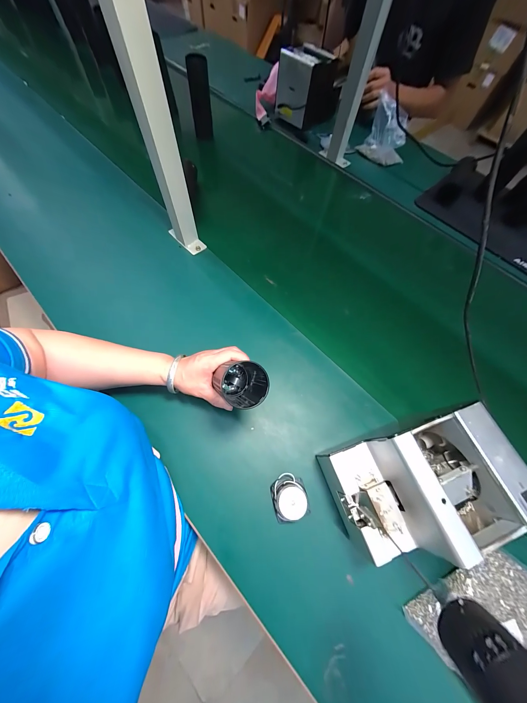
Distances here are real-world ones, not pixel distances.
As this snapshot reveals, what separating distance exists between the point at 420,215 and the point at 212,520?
87.6cm

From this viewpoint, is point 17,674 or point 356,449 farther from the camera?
point 356,449

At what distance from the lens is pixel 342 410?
1.359 feet

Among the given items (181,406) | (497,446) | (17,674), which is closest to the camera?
(17,674)

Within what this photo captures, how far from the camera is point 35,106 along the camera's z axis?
0.76 metres

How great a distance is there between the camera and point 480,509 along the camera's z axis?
28.2cm

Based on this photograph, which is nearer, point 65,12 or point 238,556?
point 238,556

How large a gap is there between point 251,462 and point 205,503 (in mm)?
88

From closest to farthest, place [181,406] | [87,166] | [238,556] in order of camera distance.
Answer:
1. [238,556]
2. [181,406]
3. [87,166]

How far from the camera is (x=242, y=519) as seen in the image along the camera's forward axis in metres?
0.35

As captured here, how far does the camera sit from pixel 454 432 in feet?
0.92

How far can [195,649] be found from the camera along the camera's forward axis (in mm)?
828

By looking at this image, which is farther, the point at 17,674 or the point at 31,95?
the point at 31,95

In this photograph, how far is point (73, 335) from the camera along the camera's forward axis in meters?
0.34

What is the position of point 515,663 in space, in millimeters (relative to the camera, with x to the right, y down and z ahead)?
(111, 137, 104)

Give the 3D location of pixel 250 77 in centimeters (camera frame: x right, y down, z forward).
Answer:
(-5.2, -109.9, 94.5)

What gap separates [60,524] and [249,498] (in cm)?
24.9

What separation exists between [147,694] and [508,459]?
4.171 ft

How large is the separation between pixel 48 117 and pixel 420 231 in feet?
4.30

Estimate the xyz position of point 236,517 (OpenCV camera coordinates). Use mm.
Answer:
(-40, 243, 346)

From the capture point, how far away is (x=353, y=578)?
322 millimetres

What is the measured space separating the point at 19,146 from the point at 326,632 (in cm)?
129.3

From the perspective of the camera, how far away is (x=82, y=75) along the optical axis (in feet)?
3.85
